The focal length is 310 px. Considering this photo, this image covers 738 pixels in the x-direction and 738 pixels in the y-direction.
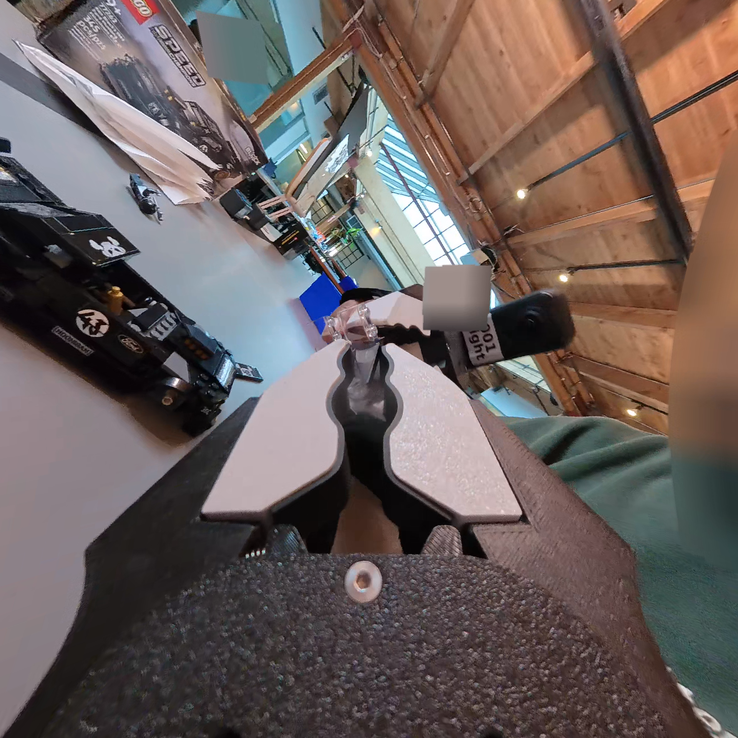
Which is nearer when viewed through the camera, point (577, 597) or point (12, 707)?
point (577, 597)

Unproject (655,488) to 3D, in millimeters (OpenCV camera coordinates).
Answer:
(250, 105, 271)

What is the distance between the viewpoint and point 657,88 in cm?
217.8

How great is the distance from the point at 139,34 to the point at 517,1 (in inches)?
153.02

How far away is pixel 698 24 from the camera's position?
183.3cm

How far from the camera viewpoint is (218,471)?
0.071m

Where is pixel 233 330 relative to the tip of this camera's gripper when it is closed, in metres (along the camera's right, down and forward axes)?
(-0.142, -0.031, 0.185)

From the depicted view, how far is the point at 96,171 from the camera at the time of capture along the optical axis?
28.4cm

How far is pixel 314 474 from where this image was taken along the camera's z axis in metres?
0.071

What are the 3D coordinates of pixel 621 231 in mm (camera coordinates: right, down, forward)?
(2562, -1399, 3144)

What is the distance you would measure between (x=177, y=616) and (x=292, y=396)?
56mm

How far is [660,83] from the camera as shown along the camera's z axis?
2.152 meters

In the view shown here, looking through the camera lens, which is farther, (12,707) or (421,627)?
(12,707)

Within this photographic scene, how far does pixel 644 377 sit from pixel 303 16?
731.4 centimetres

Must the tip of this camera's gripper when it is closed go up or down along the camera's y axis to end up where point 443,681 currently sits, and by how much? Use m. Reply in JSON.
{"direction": "down", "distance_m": 0.049}

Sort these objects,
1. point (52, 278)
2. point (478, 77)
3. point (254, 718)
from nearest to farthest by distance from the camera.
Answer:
point (254, 718)
point (52, 278)
point (478, 77)

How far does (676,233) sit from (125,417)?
335.9cm

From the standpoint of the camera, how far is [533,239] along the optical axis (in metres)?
4.128

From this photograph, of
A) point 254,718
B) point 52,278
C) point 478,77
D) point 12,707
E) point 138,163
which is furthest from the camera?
point 478,77

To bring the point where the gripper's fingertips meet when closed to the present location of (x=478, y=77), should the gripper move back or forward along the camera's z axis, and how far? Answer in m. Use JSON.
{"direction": "forward", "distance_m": 3.355}

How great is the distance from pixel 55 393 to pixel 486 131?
511.7 cm

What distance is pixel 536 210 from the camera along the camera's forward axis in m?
4.030

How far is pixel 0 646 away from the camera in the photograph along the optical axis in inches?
3.15

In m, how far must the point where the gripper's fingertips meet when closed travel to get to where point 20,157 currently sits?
0.271

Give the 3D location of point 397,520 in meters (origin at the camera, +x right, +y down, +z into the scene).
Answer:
(0.007, 0.036, 0.074)

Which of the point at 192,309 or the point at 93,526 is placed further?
the point at 192,309

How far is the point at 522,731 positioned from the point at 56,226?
0.208 metres
